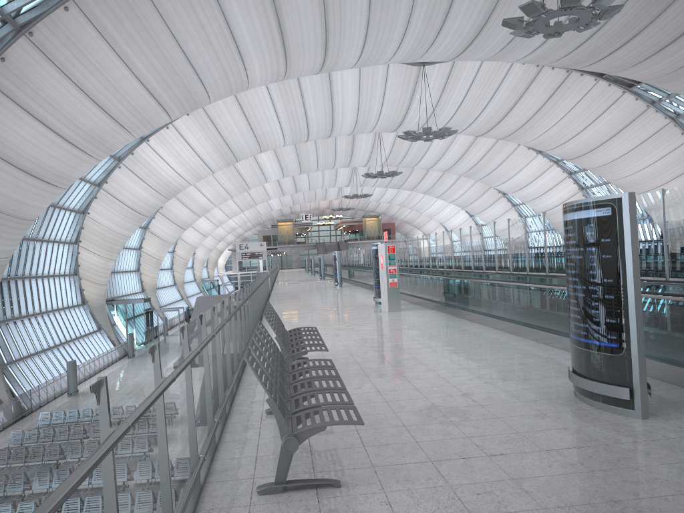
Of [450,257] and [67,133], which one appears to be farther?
[67,133]

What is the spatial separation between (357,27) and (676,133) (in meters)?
29.9

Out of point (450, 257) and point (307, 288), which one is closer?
point (450, 257)

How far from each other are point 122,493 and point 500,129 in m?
49.0

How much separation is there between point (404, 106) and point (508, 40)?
49.2 feet

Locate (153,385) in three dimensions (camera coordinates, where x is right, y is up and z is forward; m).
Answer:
(-1.01, -0.69, 3.18)

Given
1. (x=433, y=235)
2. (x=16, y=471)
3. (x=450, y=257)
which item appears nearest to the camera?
(x=16, y=471)

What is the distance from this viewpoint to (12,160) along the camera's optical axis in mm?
24536

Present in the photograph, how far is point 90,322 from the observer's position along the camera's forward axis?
43.3 meters

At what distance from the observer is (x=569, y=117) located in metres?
45.0

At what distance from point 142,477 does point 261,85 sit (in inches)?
1204

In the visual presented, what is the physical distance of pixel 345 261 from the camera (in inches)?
2043

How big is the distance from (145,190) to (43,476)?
43.9 metres

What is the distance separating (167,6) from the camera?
2250 centimetres

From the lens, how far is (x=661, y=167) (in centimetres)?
4678

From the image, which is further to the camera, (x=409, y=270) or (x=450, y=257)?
(x=409, y=270)

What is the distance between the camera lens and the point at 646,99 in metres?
42.4

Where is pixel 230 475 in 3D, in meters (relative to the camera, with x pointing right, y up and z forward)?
(-0.78, -1.54, 4.16)

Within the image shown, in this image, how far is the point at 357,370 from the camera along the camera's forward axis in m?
7.76

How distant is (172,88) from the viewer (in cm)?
2639

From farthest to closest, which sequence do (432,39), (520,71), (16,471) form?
(520,71) → (432,39) → (16,471)

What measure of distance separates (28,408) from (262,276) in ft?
51.9

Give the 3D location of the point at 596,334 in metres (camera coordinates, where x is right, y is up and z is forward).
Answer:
(2.25, -0.69, 5.23)
